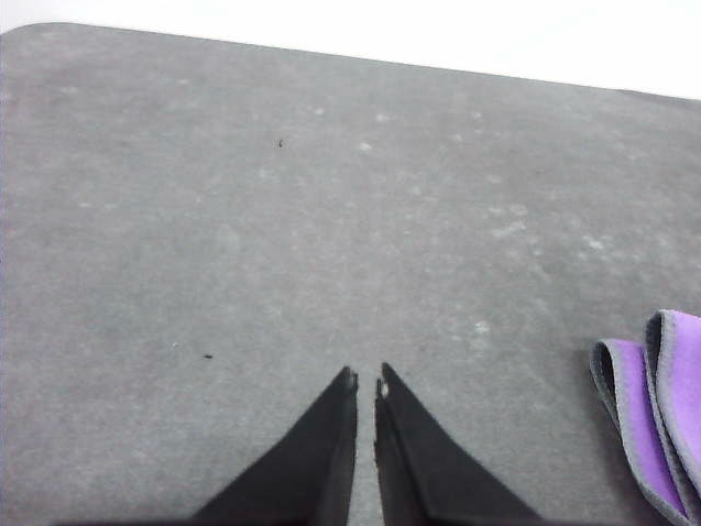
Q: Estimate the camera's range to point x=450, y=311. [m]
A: 0.302 m
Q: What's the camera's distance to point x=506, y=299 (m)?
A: 0.317 m
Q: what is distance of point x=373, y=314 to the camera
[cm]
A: 29.4 cm
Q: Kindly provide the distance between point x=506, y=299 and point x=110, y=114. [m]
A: 0.385 m
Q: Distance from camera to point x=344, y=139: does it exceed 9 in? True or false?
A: true
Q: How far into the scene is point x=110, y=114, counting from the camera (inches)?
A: 18.3 in
